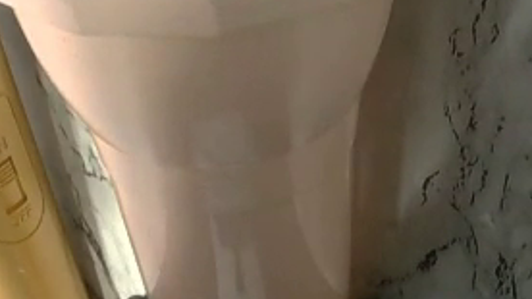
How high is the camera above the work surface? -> 8.9 cm
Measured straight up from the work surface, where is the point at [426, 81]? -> 0.0 cm
